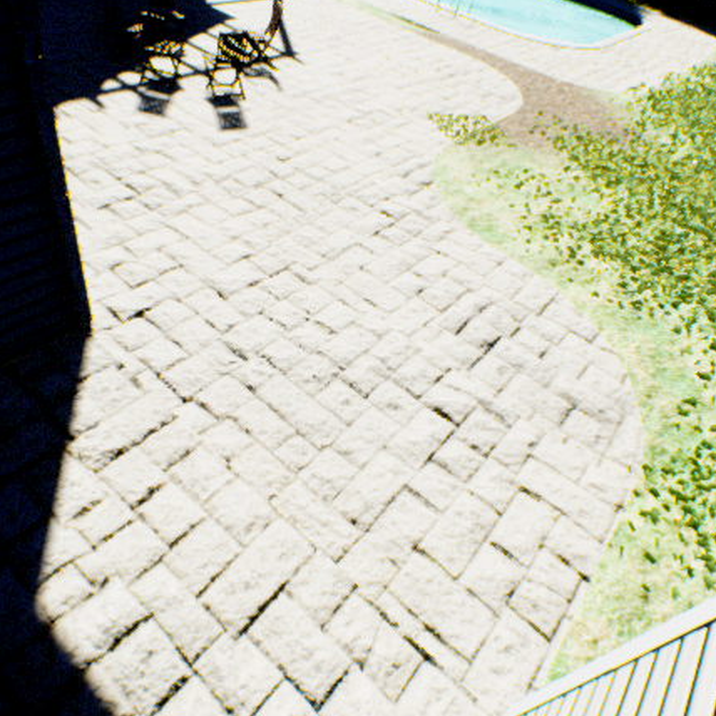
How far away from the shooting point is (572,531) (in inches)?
189

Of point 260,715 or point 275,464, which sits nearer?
point 260,715

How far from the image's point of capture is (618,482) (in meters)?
5.27

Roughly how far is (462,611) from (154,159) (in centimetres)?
693

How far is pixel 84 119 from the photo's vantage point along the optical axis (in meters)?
7.86

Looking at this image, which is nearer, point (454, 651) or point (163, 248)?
point (454, 651)

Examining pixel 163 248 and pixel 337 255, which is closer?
pixel 163 248

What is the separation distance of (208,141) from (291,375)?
490cm

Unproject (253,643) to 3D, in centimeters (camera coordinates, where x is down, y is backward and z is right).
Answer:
(191, -362, -72)

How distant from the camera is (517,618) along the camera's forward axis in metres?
4.17

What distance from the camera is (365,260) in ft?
22.5

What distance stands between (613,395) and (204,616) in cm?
473

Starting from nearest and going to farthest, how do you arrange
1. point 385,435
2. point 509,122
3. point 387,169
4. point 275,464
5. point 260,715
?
point 260,715 < point 275,464 < point 385,435 < point 387,169 < point 509,122

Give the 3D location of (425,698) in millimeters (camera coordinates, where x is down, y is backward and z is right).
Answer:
(2244, -3657, 431)

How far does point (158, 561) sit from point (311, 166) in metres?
6.35

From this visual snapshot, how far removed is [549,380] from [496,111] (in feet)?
25.6

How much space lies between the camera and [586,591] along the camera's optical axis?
14.6ft

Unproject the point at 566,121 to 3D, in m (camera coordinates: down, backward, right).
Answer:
(-5.12, -11.74, 4.44)

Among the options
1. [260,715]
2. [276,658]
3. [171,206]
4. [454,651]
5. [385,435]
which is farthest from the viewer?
[171,206]

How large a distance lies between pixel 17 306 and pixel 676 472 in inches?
249

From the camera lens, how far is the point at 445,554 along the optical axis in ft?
14.4

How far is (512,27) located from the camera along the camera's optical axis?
25.1 meters

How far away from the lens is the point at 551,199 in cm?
911
